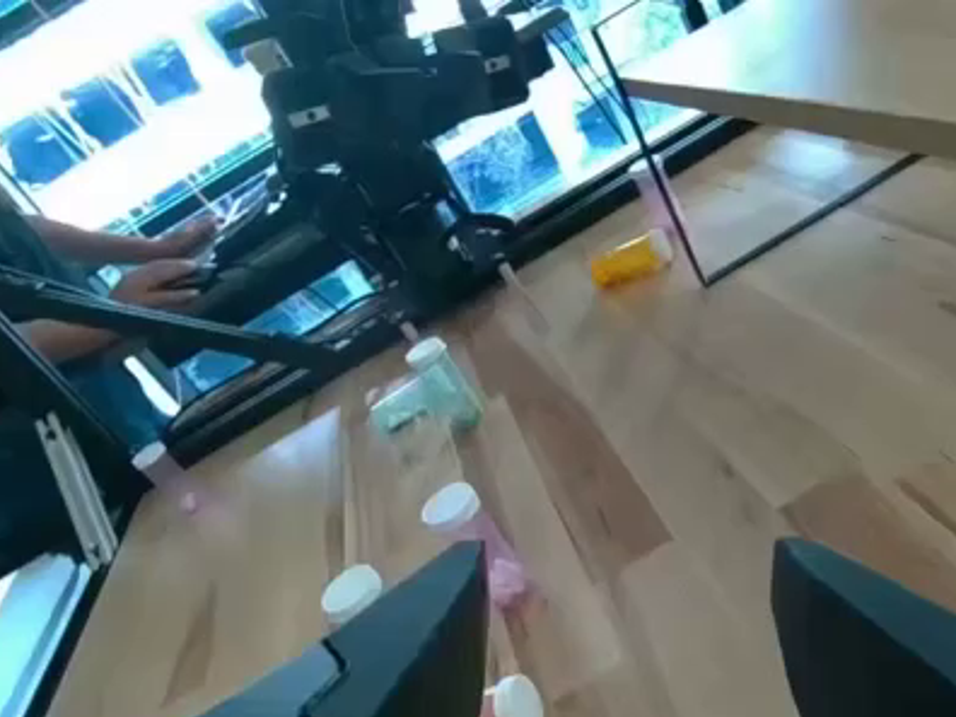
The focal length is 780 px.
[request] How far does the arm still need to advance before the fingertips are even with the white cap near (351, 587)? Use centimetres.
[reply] 19.7 cm or so.
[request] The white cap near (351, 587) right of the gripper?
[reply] No.
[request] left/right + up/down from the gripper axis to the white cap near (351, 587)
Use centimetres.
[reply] You'd move 10.5 cm left and 12.5 cm down.
